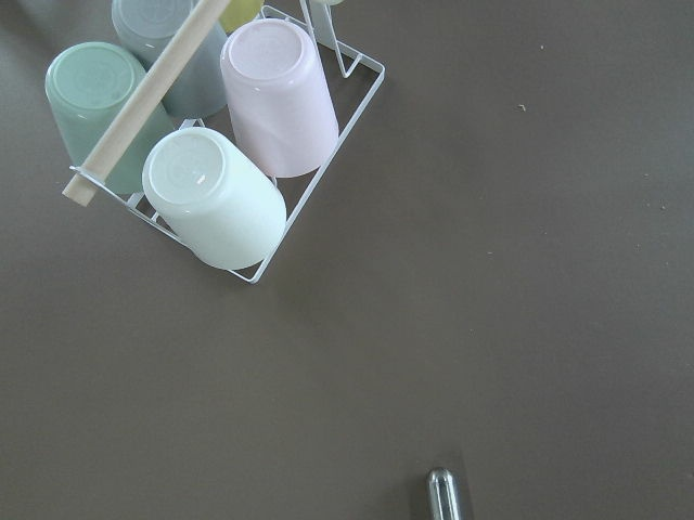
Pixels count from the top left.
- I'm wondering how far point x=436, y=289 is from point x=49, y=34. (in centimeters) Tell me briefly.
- Around 43.8cm, point to point.
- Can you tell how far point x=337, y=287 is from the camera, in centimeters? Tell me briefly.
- I'd estimate 43.1cm.
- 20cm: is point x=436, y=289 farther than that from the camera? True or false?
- True
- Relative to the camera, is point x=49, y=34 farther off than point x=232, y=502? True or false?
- True
